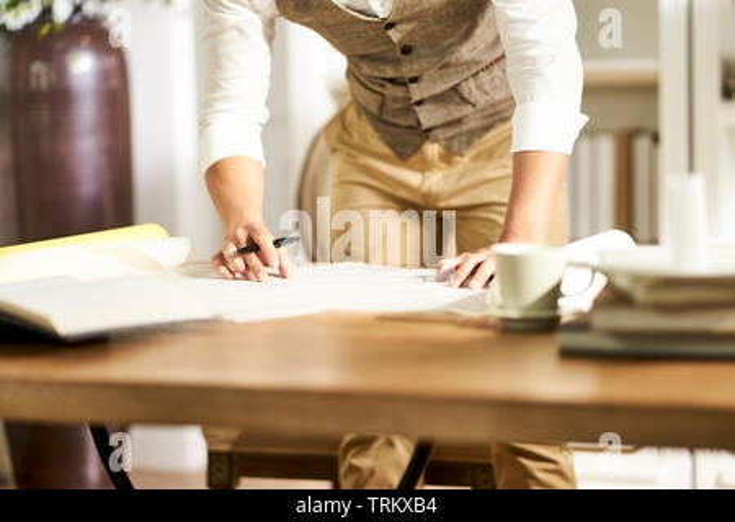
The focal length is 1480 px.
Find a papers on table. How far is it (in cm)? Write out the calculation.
Location: (329, 292)
Edges: (178, 283), (482, 292)
Size in pixels = √((482 − 178)² + (292 − 283)²) = 304 px
Actual size ≈ 45.4 cm
Distance from the camera = focal length × actual size / size in pixels = 1480 × 45.4 / 304 = 221.0 cm
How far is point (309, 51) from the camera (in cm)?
402.2
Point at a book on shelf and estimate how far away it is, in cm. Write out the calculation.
Location: (614, 183)
Edges: (614, 131), (616, 227)
Size in pixels = √((616 − 614)² + (227 − 131)²) = 96 px
Actual size ≈ 28.4 cm
Distance from the camera = focal length × actual size / size in pixels = 1480 × 28.4 / 96 = 437.8 cm
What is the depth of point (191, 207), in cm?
409.6
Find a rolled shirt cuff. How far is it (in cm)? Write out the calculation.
Location: (546, 128)
Edges: (513, 128), (583, 126)
Size in pixels = √((583 − 513)² + (128 − 126)²) = 70 px
Actual size ≈ 11.5 cm
Distance from the camera = focal length × actual size / size in pixels = 1480 × 11.5 / 70 = 243.1 cm
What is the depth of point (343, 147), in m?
3.19
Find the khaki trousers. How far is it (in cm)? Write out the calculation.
Location: (472, 230)
Edges: (351, 103), (498, 485)
Size in pixels = √((498 − 351)² + (485 − 103)²) = 409 px
Actual size ≈ 83.0 cm
Distance from the camera = focal length × actual size / size in pixels = 1480 × 83.0 / 409 = 300.3 cm
